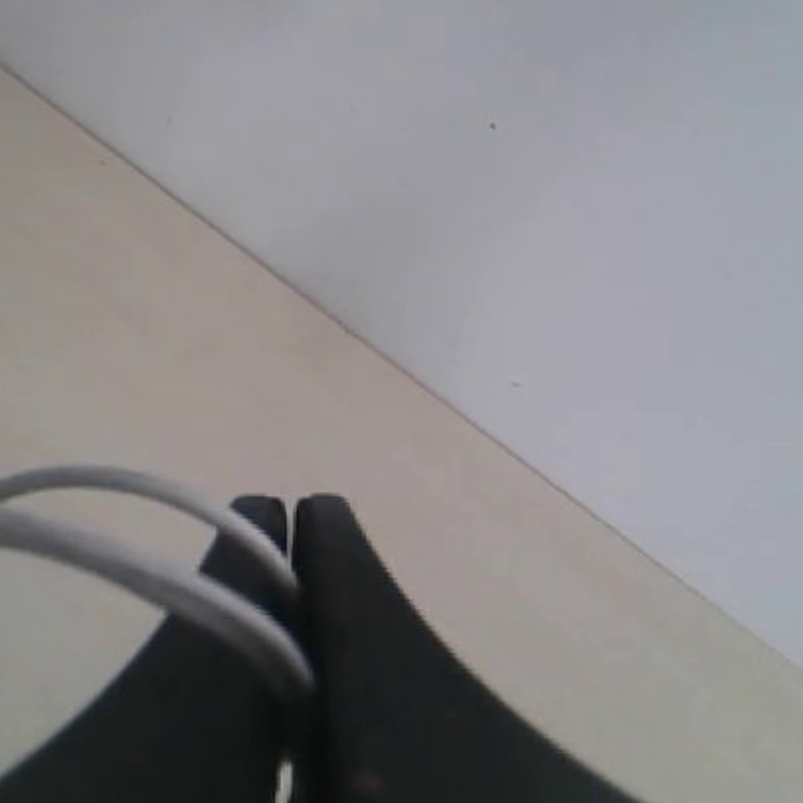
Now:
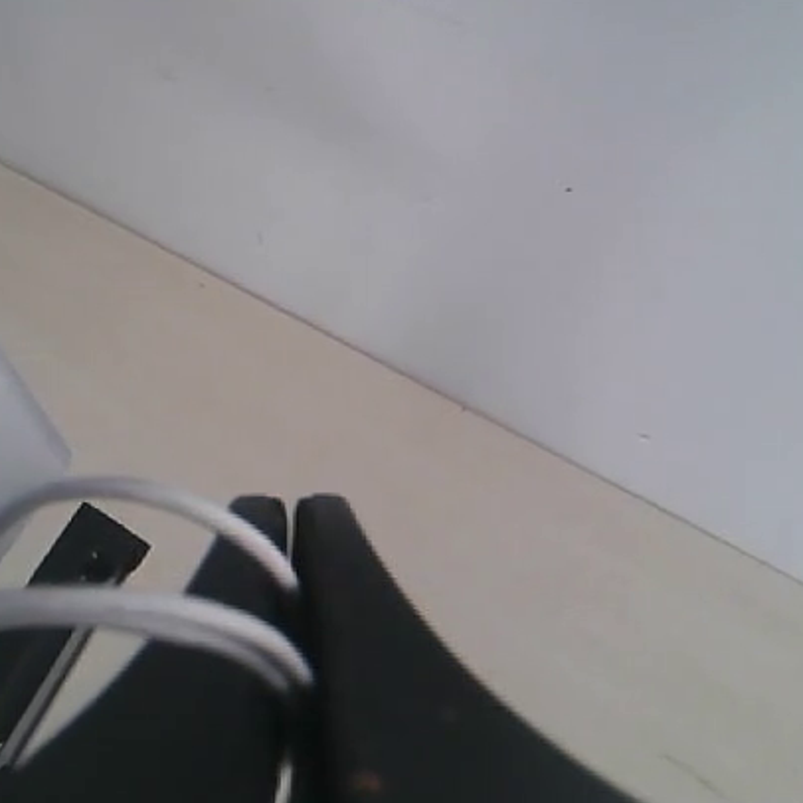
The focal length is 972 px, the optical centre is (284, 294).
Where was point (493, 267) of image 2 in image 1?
[401, 194]
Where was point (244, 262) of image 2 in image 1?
[147, 144]
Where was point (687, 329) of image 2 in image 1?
[575, 286]
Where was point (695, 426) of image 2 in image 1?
[562, 380]
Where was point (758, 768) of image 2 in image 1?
[560, 705]
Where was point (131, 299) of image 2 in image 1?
[20, 162]
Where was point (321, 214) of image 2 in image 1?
[237, 108]
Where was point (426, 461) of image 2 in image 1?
[299, 377]
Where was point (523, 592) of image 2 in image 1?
[371, 515]
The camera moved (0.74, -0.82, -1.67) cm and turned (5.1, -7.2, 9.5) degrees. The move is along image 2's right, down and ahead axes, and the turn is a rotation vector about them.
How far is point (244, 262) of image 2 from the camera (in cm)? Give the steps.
In image 1: (147, 144)
Lens distortion: small
Corrected for the turn = (147, 144) rotated by (-5.1, 7.2, -9.5) degrees = (255, 247)
Disparity in y = 247 - 262 = -15 px
Pixels from centre = 247 - 294 = -47 px
Depth = (focal length * move down - pixels from centre * move ahead) / disparity = (972 * (-0.82) - (-47) * (-1.67)) / (-15) = (-797.04 - 78.49) / (-15) = -875.53 / (-15) = 58.4 cm
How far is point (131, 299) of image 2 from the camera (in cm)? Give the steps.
In image 1: (20, 162)
Lens distortion: small
Corrected for the turn = (20, 162) rotated by (-5.1, 7.2, -9.5) degrees = (138, 285)
Disparity in y = 285 - 299 = -14 px
Pixels from centre = 285 - 294 = -9 px
Depth = (focal length * move down - pixels from centre * move ahead) / disparity = (972 * (-0.82) - (-9) * (-1.67)) / (-14) = (-797.04 - 15.03) / (-14) = -812.07 / (-14) = 58.0 cm
